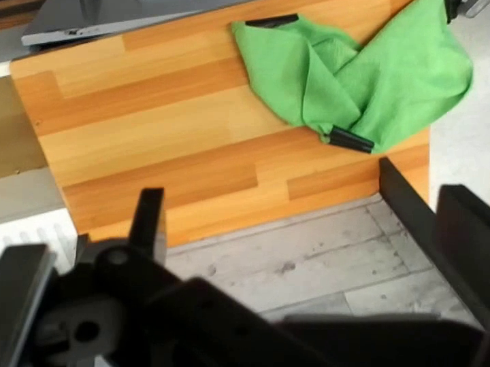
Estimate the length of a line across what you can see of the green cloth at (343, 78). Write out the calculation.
Actual span ≈ 22.0 cm
Edges: (261, 98), (463, 49)
Span in the image = sqrt((463 - 261)^2 + (98 - 49)^2) = 208 px
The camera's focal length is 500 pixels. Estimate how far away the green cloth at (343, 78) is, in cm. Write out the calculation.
Distance from the camera = focal length * actual span / span in the image = 500 * 22.0 / 208 = 52.9 cm
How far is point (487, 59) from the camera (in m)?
1.191
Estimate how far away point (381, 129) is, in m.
0.526
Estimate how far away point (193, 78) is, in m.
0.490
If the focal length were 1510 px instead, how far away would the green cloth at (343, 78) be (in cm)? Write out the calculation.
Distance from the camera = focal length * actual span / span in the image = 1510 * 22.0 / 208 = 159.7 cm
